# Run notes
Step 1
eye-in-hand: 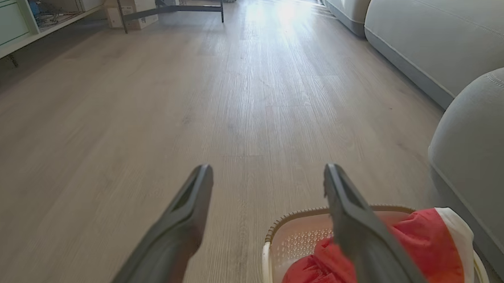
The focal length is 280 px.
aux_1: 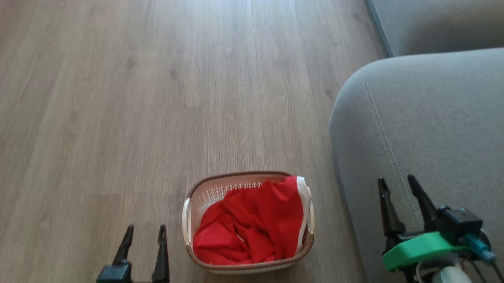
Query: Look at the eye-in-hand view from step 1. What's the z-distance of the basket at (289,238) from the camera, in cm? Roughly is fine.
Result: Approximately 48 centimetres.
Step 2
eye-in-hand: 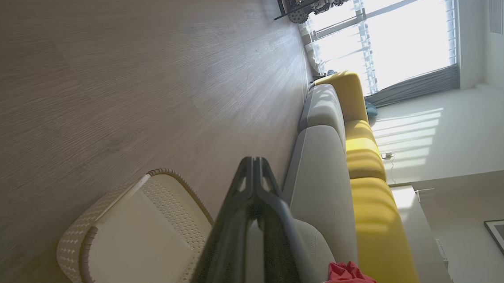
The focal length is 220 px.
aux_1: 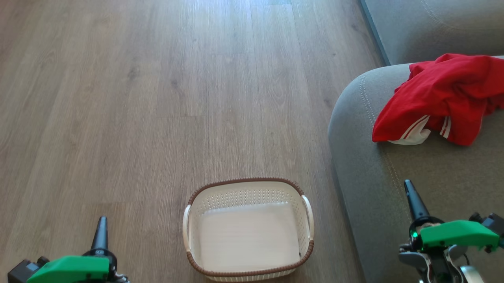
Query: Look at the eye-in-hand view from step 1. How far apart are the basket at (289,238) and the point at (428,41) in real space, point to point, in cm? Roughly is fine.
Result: Approximately 98 centimetres.
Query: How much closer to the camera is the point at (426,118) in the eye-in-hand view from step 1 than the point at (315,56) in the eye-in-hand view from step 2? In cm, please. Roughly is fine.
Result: 256 centimetres.
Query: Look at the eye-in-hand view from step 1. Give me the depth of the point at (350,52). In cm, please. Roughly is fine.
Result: Approximately 158 centimetres.
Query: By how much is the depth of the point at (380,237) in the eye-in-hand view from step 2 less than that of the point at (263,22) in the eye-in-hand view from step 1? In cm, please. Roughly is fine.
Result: 86 centimetres.
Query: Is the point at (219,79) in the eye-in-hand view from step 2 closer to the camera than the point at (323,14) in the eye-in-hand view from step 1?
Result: Yes.
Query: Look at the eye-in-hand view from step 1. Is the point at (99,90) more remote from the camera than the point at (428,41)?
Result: Yes.
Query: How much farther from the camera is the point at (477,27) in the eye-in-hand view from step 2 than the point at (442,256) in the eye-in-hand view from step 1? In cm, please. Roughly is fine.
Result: 243 centimetres.
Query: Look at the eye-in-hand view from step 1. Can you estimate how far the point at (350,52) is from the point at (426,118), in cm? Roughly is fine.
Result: Approximately 76 centimetres.
